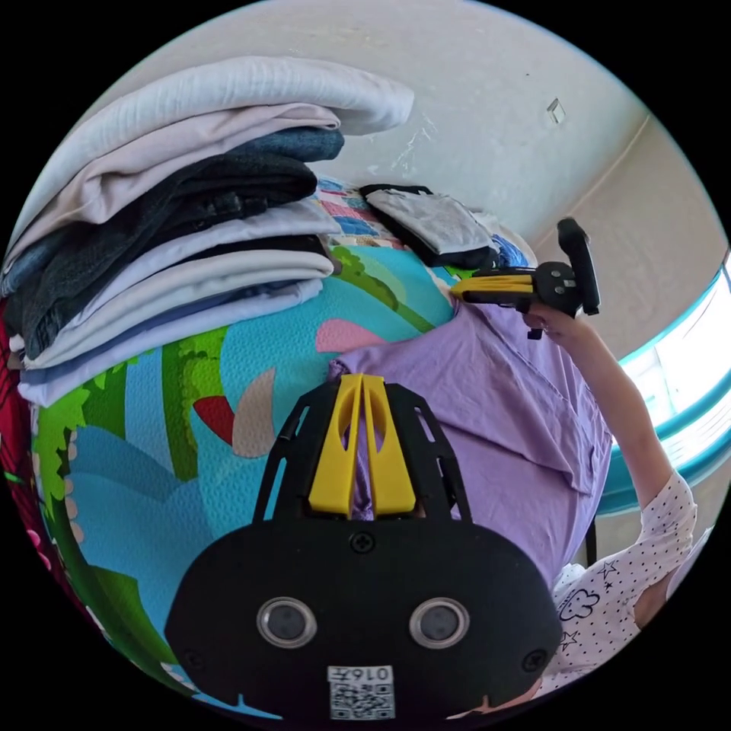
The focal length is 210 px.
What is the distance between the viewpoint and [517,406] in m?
0.255

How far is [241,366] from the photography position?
16.9 centimetres

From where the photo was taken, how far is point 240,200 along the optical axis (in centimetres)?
11.1

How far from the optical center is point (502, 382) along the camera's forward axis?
26.8 centimetres

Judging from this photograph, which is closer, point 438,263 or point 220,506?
point 220,506

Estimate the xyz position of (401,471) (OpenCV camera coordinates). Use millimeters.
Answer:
(12, 35, 70)

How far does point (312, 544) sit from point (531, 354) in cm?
47.2

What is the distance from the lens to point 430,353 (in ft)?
0.772

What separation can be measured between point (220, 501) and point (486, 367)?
0.329m

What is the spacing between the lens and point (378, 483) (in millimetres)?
67

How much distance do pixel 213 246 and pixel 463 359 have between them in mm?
282

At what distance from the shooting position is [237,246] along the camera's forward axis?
122mm

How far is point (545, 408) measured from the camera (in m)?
0.293

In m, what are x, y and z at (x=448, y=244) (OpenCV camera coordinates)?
(0.158, -0.246, 0.356)

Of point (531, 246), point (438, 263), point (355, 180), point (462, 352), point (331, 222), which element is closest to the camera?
point (331, 222)

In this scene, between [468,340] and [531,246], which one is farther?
[531,246]

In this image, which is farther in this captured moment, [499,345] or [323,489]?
[499,345]

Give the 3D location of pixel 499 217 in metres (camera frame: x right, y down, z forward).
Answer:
(0.651, -0.763, 0.776)

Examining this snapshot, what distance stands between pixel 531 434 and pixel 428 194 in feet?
2.243

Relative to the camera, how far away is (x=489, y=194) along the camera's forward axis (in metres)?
0.619

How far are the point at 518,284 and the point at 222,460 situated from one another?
0.378 m

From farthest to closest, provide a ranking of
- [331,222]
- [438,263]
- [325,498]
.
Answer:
[438,263]
[331,222]
[325,498]

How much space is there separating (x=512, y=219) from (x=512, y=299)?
1104mm
